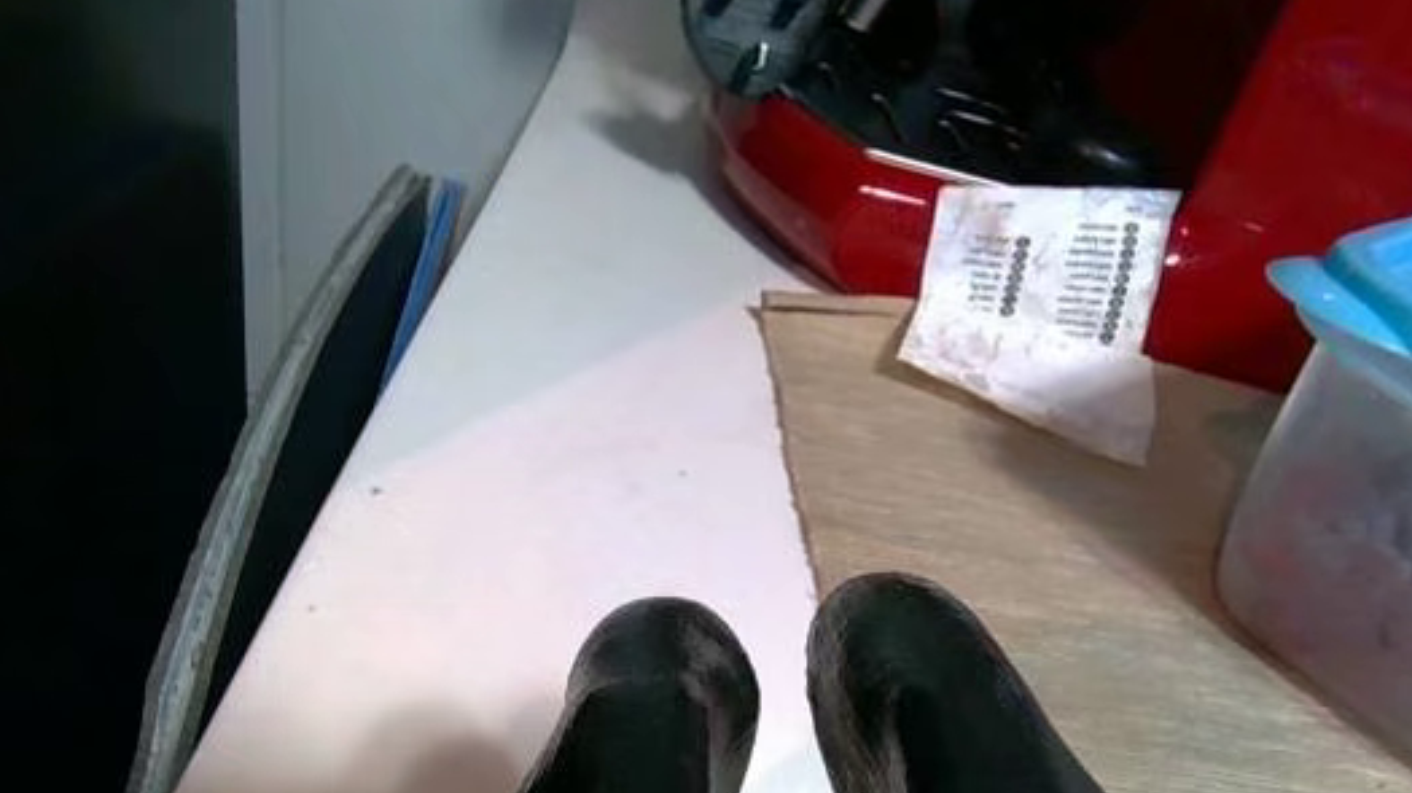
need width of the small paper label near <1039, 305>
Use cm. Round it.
Approximately 7 cm.

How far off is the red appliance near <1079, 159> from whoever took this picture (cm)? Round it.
The red appliance near <1079, 159> sits about 36 cm away.

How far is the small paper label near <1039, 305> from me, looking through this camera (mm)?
335 mm, roughly.

